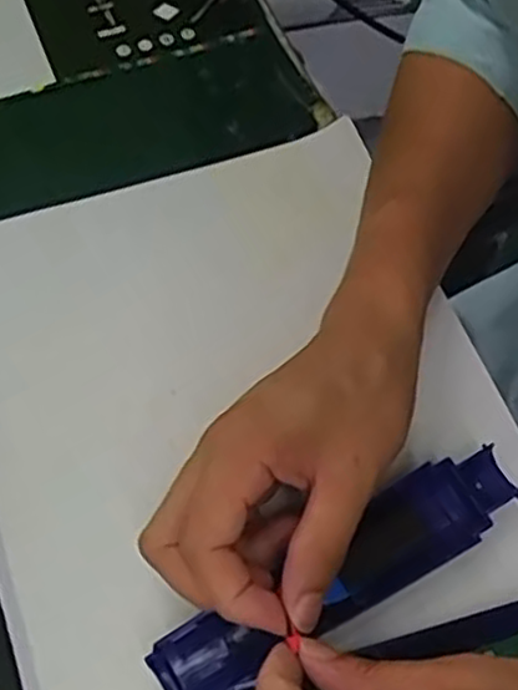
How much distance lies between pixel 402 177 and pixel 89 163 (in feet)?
0.61

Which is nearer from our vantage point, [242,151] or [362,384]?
[362,384]

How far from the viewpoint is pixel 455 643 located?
0.31 metres

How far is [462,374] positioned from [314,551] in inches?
5.47

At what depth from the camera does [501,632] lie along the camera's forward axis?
0.32 meters

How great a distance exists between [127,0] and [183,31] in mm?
48

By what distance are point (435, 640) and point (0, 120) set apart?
1.243 feet

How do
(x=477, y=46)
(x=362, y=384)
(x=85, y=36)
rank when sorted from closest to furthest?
(x=362, y=384), (x=477, y=46), (x=85, y=36)

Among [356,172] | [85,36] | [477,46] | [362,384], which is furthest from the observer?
[85,36]

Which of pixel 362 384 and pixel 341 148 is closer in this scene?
pixel 362 384

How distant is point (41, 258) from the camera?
45.0 cm

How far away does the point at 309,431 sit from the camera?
0.30m

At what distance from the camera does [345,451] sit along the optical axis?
29.9cm

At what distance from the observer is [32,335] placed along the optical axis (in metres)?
0.46

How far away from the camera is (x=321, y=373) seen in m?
0.31

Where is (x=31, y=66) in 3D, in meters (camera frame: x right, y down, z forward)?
(-0.134, -0.165, 0.512)

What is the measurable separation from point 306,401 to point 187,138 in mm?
236

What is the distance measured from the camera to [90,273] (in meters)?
0.46

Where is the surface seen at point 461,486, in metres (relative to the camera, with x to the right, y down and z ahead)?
(0.088, 0.062, 0.345)

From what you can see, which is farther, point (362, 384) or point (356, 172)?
point (356, 172)

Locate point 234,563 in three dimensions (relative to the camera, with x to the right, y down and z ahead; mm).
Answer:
(-9, 80, 294)

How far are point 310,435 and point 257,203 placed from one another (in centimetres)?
20.1

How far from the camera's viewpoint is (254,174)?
1.535 feet
